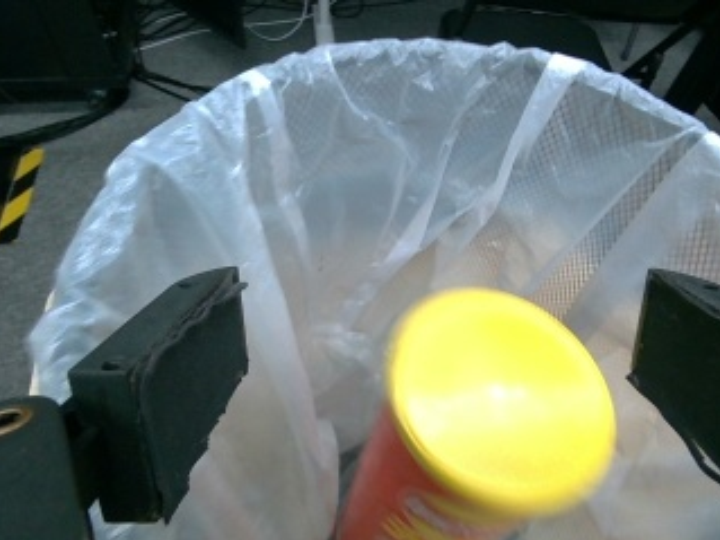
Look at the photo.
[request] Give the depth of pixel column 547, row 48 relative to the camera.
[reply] 106.2 centimeters
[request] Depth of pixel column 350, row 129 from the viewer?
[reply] 21.7 centimeters
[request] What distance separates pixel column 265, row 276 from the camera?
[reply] 19.8 centimeters
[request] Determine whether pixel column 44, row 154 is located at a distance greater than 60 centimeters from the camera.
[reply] yep
